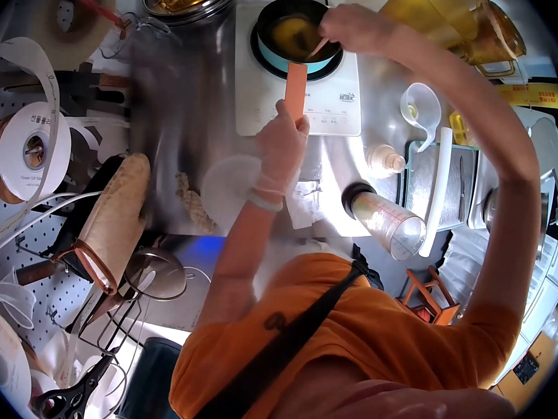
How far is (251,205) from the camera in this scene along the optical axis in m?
0.337

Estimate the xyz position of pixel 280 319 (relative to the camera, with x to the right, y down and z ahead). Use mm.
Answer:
(3, 133, 236)

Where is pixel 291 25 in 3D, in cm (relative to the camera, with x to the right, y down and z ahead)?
(3.4, -39.1, 33.4)

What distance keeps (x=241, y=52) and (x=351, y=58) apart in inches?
9.80

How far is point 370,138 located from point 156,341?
71.6 cm

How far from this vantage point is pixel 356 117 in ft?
1.395

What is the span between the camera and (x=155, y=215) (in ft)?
2.186

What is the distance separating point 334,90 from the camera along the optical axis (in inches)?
15.99

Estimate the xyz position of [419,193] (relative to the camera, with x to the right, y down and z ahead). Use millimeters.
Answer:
(409, -43, 524)

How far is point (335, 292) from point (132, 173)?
1.165 ft

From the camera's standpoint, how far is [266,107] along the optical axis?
16.02 inches

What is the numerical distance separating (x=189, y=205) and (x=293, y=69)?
1.226 feet

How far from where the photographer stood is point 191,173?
2.463ft

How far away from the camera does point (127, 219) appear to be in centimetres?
25.6

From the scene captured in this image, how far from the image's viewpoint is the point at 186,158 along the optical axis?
2.399 ft

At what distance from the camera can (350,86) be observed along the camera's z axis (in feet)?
1.328
